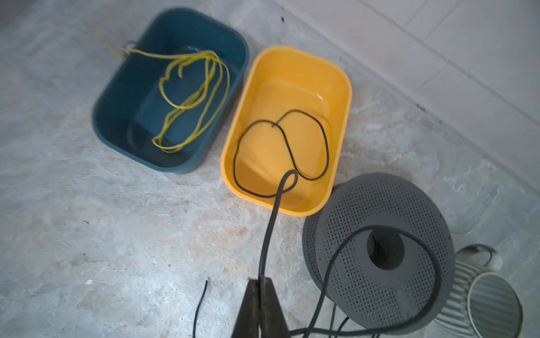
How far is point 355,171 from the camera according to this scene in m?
0.351

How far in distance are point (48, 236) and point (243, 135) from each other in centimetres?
33.6

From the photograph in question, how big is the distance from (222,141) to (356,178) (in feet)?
0.747

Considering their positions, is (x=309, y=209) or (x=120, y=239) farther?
(x=120, y=239)

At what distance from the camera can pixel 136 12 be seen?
1.233ft

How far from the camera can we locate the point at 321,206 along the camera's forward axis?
0.265 metres

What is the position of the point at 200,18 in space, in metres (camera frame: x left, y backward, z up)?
(0.099, -0.313, 0.252)

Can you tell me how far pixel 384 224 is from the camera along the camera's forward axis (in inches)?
10.54

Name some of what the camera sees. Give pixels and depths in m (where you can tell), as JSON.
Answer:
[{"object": "striped cup", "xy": [494, 302]}, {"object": "cable", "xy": [270, 228]}, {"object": "grey perforated spool", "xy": [380, 257], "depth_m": 0.285}, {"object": "yellow bin", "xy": [291, 76], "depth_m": 0.360}]

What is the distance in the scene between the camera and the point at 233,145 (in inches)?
11.86

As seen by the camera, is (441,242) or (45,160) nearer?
(441,242)

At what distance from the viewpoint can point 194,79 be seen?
0.354m

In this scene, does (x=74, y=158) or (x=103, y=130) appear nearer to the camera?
(x=103, y=130)

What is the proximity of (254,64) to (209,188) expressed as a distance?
0.660ft

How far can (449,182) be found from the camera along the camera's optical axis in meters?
0.362

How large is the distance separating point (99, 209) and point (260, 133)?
0.948 ft

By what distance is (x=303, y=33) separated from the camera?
1.308 feet

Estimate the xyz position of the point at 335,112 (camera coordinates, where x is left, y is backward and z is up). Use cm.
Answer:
(-13.3, -33.4, 11.3)
